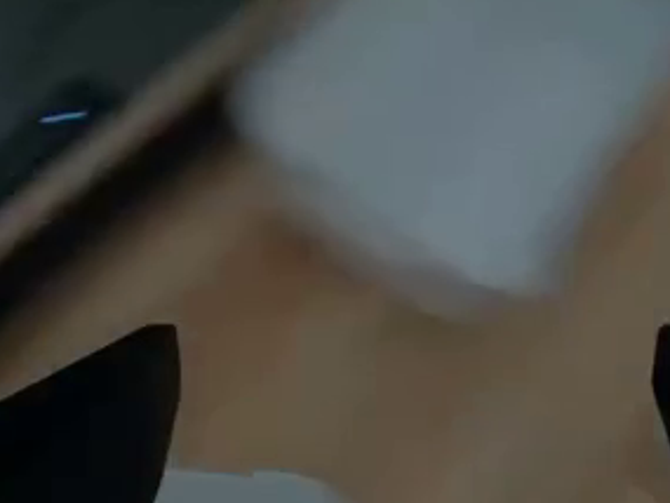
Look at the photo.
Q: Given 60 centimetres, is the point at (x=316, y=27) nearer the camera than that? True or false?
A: true
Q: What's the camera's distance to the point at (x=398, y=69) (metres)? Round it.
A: approximately 0.34 metres
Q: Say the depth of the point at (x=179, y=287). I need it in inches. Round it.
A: approximately 14 inches
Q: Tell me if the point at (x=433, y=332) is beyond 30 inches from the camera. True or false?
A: false
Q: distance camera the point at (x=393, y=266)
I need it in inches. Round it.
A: approximately 12 inches
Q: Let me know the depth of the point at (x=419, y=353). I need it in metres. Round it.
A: approximately 0.35 metres
